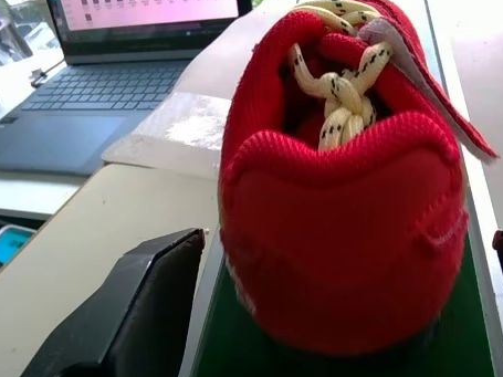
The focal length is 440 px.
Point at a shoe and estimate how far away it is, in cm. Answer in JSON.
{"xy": [342, 177], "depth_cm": 6.5}
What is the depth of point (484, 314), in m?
0.10
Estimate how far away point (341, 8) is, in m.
0.09
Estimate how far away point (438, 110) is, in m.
0.08
